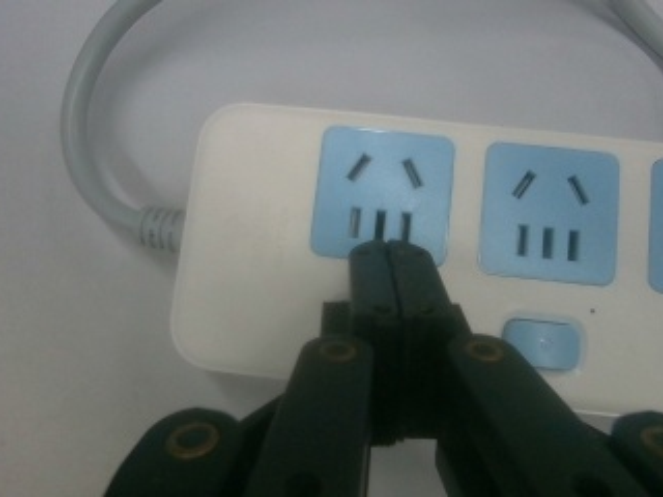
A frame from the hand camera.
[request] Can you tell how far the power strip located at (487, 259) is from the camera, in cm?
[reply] 11.2 cm.
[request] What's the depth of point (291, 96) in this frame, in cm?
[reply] Around 15.0 cm.
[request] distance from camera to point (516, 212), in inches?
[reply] About 4.4 in from the camera.
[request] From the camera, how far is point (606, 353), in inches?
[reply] About 4.2 in from the camera.
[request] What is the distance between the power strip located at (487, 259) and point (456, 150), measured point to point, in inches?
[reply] Around 1.2 in.
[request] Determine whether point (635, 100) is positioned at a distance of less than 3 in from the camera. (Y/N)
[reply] N.
